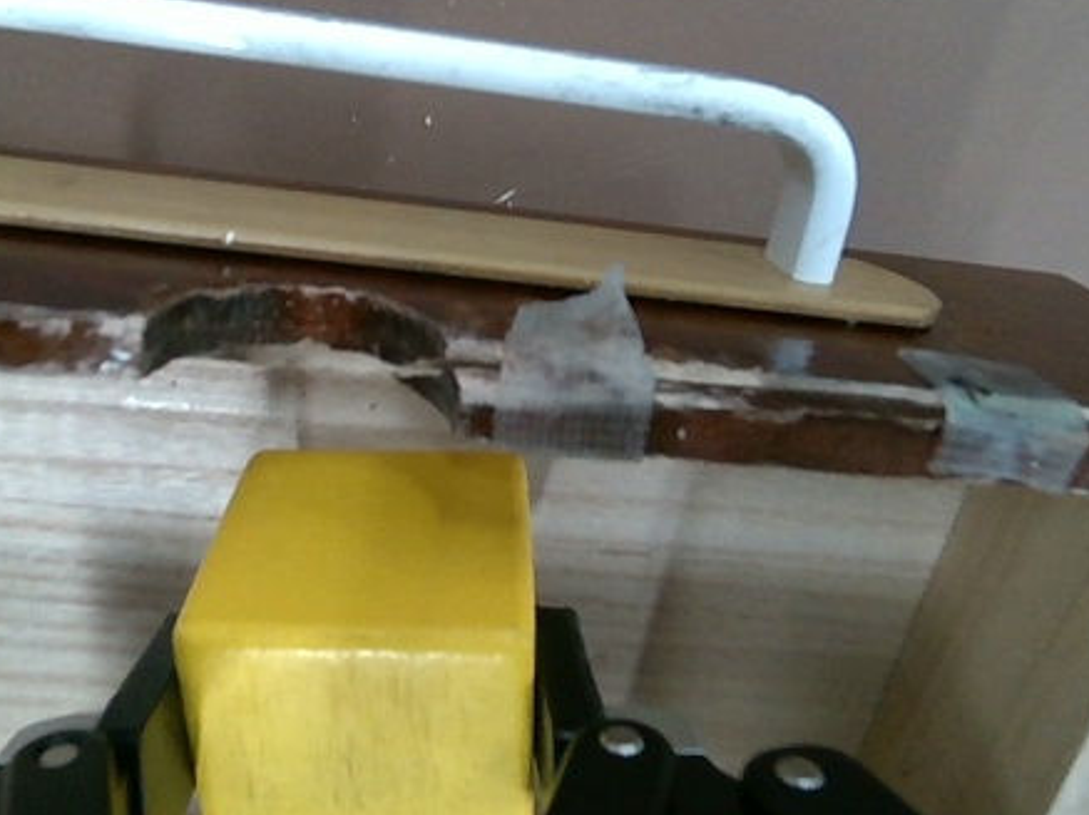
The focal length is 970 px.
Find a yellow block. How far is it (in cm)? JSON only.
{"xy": [359, 664], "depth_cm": 12.3}
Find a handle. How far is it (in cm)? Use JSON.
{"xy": [302, 40], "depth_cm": 13.0}
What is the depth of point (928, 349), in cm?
13.6
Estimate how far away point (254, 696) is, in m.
0.126
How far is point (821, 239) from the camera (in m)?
0.145
